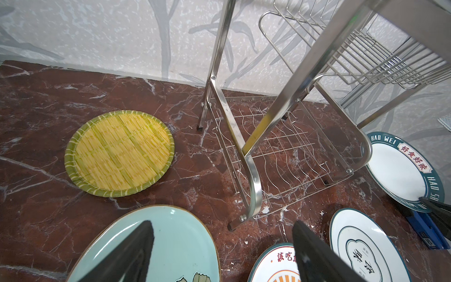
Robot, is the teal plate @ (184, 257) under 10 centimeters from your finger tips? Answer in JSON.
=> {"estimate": false}
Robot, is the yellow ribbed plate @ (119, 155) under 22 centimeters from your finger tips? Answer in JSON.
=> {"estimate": false}
